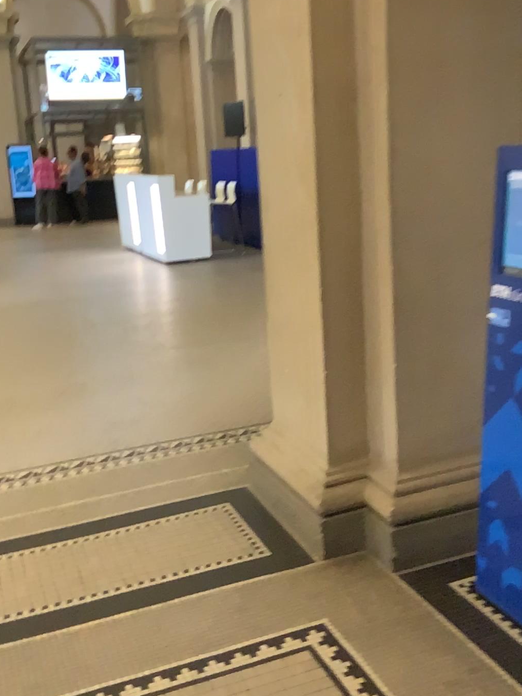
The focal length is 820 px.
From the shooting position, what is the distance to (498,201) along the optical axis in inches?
94.5

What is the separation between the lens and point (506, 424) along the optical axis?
246 cm

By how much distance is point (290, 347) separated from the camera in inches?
122

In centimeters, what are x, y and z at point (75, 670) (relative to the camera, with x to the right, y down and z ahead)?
(-52, 91, 236)

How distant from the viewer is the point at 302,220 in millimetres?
2891

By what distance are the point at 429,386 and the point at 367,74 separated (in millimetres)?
1079

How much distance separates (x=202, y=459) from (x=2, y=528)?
3.21ft

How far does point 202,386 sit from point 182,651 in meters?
2.59

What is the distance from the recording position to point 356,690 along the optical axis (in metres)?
2.23

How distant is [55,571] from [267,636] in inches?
35.1

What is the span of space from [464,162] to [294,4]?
2.59 feet

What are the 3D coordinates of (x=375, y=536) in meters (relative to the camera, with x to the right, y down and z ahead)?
(0.40, 0.65, 2.86)

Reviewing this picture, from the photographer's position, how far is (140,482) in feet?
12.0

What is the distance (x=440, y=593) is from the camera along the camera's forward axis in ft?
8.74

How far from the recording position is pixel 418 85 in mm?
2616

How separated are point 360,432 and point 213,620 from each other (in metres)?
0.82

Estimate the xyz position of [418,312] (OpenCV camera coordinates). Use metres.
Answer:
(0.54, -0.12, 2.79)

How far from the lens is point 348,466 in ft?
9.66
